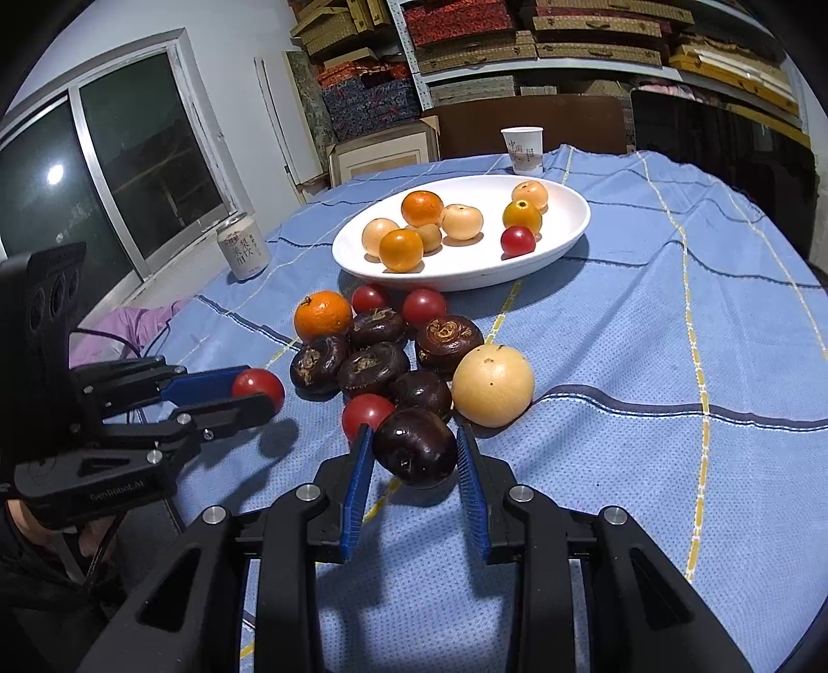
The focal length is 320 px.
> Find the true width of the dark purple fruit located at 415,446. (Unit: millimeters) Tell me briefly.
32 mm
